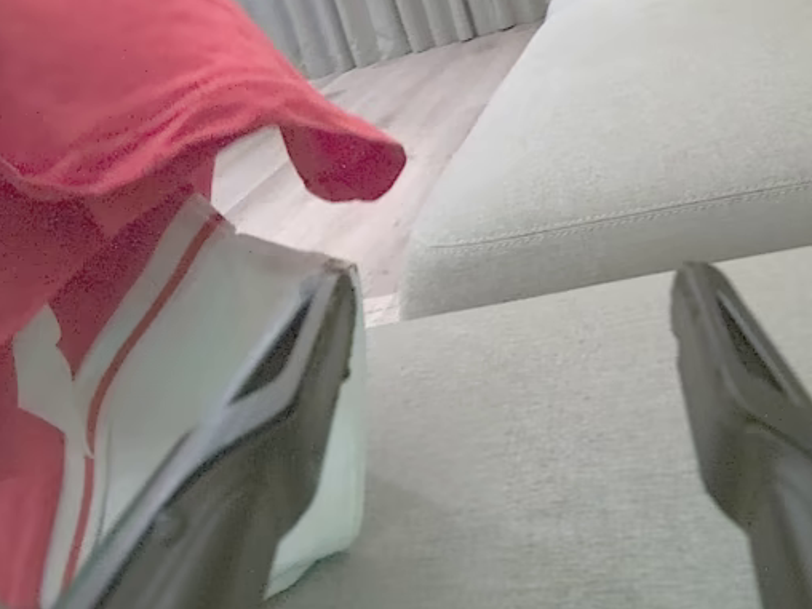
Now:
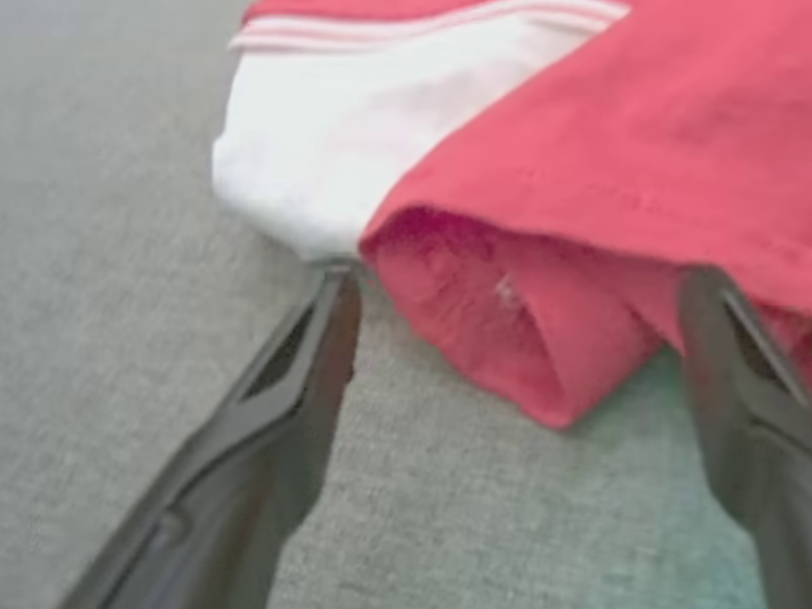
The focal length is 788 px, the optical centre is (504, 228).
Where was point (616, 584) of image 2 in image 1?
out of view
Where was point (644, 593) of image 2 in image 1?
out of view
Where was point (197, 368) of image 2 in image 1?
out of view
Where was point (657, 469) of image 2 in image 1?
out of view
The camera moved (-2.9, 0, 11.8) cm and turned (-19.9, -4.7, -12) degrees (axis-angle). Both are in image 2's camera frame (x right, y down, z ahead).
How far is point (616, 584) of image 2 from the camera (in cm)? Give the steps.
Same point in image 1: out of view, so can't triangulate
Estimated depth ≈ 11.4 cm
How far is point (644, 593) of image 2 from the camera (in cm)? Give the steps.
Same point in image 1: out of view, so can't triangulate
Estimated depth ≈ 11.3 cm
